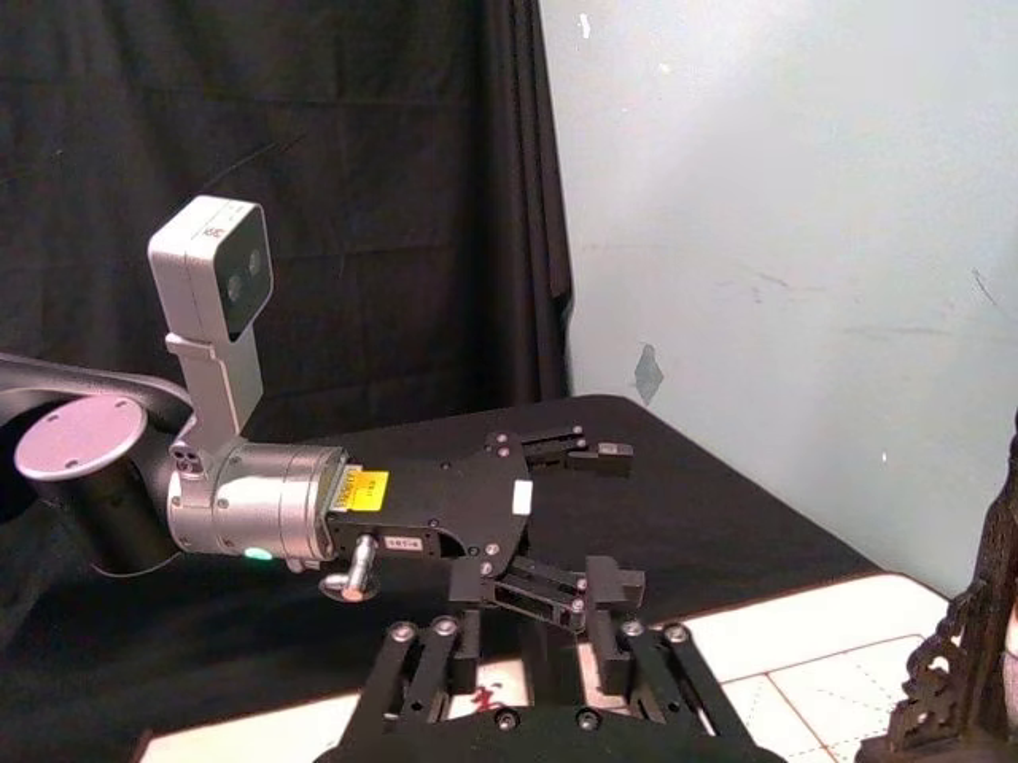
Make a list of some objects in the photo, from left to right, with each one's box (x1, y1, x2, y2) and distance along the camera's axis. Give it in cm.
black cloth: [0, 396, 875, 763]; 41.3 cm
black cloth: [0, 0, 571, 440]; 89.2 cm
dark carved wooden stand: [856, 437, 1018, 763]; 27.4 cm

